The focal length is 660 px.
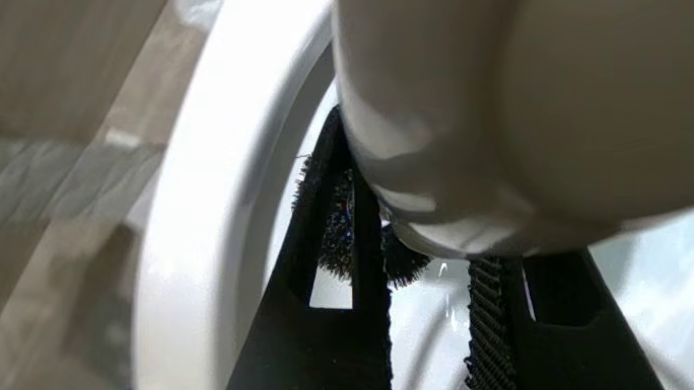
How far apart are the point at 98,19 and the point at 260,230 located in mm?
476

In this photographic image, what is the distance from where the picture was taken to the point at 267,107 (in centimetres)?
29.7

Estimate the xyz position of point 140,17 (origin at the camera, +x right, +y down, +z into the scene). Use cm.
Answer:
(-24.0, -20.7, 75.1)

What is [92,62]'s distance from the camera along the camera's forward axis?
73.6 cm

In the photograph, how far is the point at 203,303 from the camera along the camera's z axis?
313 millimetres

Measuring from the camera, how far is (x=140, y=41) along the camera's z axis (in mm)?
778

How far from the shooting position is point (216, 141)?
0.996 feet

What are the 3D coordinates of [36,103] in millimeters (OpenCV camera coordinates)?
(-336, -100, 705)

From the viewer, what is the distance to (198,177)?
30.8cm

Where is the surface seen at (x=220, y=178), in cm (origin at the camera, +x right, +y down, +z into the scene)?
(-5.8, -0.8, 30.4)

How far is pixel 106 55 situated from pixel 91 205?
177mm

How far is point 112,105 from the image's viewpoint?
2.661ft

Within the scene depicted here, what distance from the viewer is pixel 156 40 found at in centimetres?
78.0

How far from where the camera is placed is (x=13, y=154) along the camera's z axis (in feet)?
1.84

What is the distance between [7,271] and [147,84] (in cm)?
30.5
